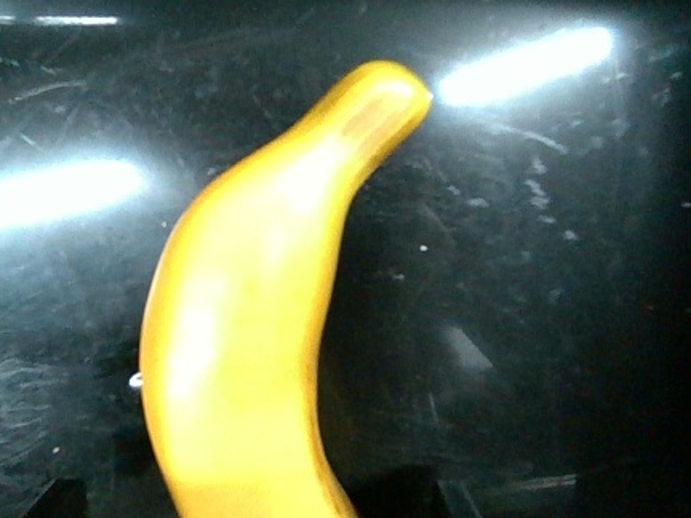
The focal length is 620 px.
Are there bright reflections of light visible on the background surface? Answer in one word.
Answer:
Yes
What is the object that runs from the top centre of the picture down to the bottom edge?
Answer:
A yellow banana, possibly a toy
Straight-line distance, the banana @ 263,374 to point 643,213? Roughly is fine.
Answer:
10 centimetres
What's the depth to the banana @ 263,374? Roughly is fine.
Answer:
12 centimetres
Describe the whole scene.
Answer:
A smooth, shiny yellow banana, which may be a toy, lies on a dark, glossy surface, with its lower end cut off by the bottom of the picture. The surface is marked with scratches and specks, and bright streaks of light reflect off it on the left and at the upper right.
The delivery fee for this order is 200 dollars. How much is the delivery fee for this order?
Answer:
The delivery fee is 200 dollars.
